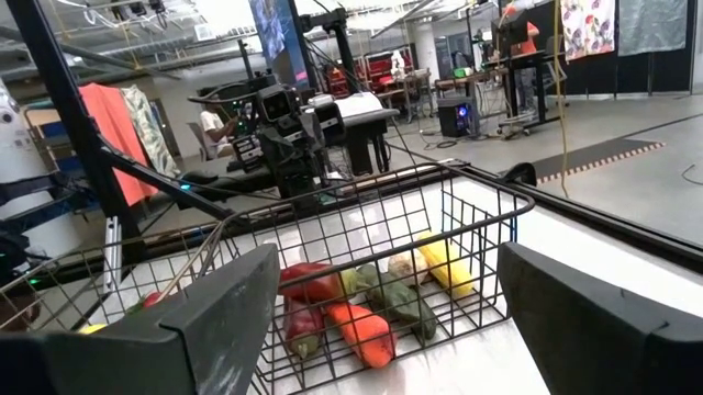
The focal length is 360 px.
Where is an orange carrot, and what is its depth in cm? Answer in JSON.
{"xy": [361, 330], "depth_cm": 32.2}
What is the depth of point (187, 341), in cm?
6.0
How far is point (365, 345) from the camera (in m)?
0.316
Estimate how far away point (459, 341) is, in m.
0.334
